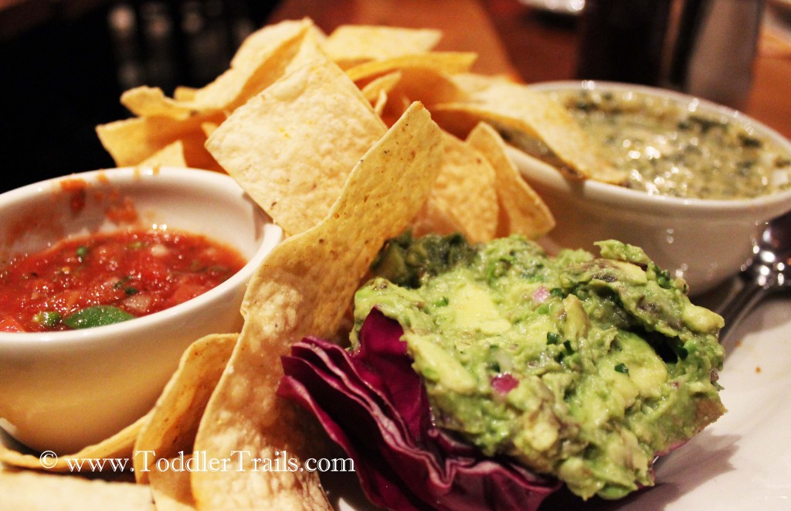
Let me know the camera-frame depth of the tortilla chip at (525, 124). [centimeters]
about 32.6 cm
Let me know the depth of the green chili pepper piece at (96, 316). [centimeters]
about 25.8 cm
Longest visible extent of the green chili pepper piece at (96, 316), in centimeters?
about 1.8 cm
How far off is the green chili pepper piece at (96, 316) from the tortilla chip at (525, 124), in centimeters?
about 15.2 cm
